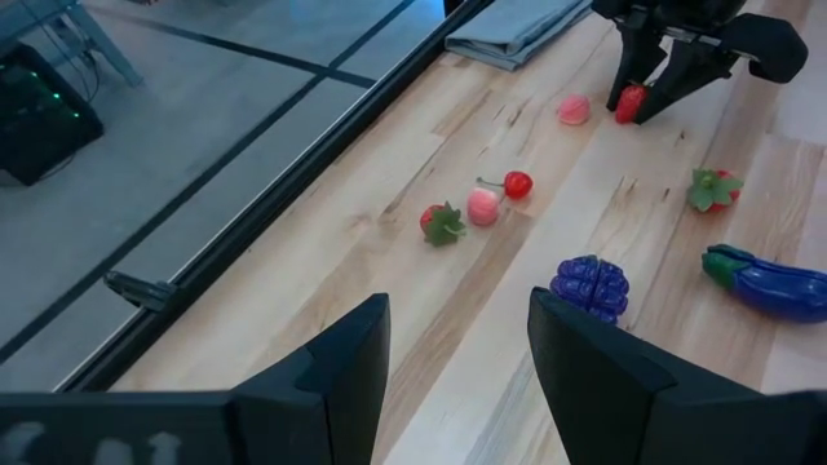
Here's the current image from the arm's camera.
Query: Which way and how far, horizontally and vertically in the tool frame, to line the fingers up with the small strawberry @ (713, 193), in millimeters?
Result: right by 215 and down by 21
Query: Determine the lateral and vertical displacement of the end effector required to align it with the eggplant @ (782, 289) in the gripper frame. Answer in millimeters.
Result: right by 219 and down by 65
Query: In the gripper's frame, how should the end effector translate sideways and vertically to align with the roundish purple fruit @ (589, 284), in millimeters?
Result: right by 101 and down by 66
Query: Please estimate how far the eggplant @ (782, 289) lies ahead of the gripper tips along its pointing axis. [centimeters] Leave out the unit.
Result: 13.9
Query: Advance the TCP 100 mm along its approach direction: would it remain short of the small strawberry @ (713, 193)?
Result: yep
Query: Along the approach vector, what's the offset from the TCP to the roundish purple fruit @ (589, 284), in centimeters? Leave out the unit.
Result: 14.7
